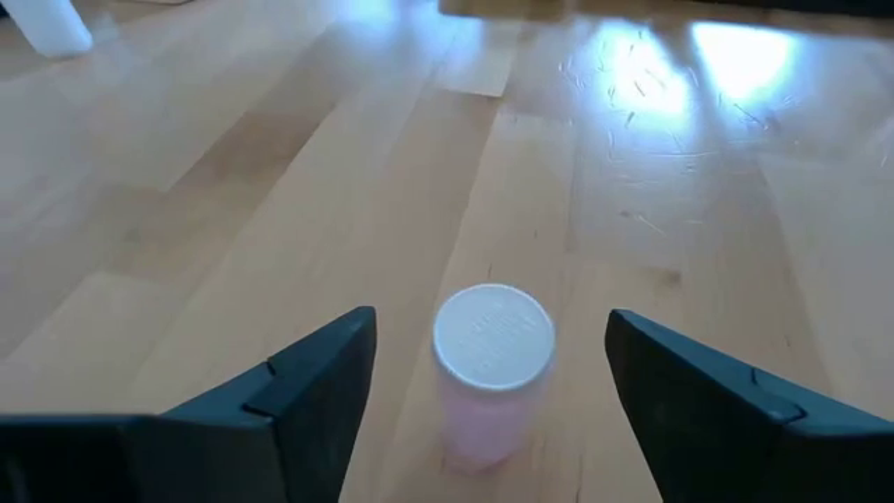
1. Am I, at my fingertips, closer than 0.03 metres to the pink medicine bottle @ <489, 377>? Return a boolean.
True
